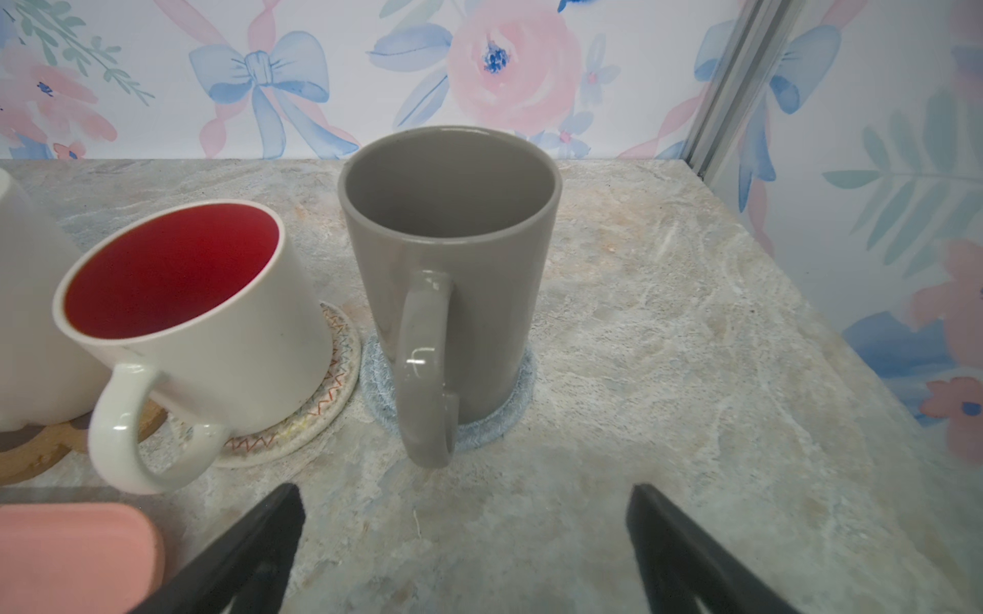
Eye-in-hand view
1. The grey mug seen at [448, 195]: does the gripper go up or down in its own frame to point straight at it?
Up.
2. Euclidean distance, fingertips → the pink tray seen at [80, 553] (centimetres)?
18.9 centimetres.
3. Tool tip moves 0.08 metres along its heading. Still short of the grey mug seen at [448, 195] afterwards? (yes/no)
Yes.
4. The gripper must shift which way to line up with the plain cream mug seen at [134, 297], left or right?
Left.
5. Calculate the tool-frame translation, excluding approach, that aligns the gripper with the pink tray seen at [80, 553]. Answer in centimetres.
Left by 17.3 centimetres, down by 7.1 centimetres.
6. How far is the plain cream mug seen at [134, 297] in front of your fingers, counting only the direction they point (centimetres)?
8.5 centimetres.
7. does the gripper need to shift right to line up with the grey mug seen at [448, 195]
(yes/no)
No.
